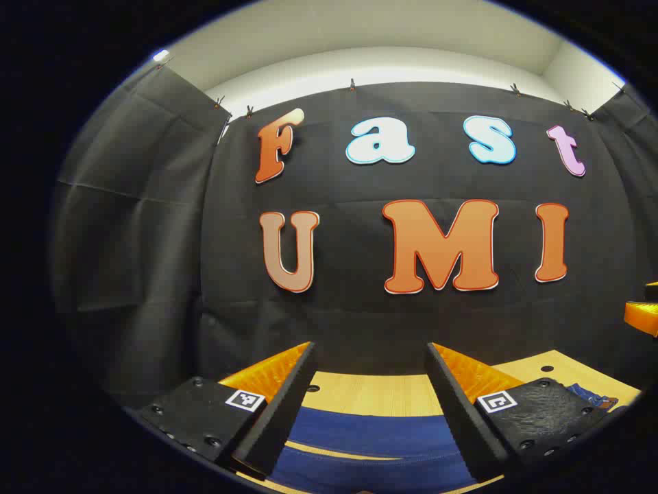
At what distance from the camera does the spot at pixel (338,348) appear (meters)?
approx. 0.681 meters
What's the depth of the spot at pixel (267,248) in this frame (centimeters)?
approx. 73.6 centimeters
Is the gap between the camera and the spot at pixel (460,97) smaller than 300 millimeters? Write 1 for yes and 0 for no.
0
